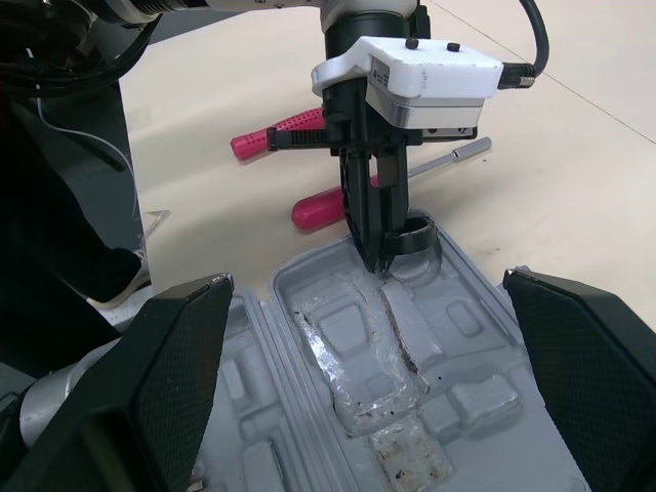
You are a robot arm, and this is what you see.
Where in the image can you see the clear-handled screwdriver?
not in the image
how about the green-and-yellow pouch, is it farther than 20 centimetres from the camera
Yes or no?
green-and-yellow pouch not visible
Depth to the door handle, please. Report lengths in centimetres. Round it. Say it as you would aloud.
no door handle in this image
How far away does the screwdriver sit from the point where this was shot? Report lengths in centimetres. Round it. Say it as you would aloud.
thirty centimetres
